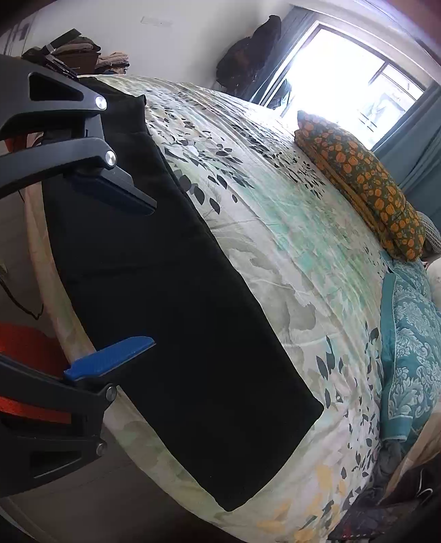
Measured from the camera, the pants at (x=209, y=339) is 174 millimeters away.
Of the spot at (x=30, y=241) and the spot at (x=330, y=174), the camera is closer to the spot at (x=30, y=241).
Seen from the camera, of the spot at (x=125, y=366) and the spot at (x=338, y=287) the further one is the spot at (x=338, y=287).
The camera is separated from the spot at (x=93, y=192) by 75 millimeters.
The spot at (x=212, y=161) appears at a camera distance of 385 millimeters.
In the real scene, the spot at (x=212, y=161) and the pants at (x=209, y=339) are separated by 357 millimeters, point to point.
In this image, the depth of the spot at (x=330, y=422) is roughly 176 millimeters.
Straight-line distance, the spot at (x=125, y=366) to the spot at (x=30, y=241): 203 millimeters.
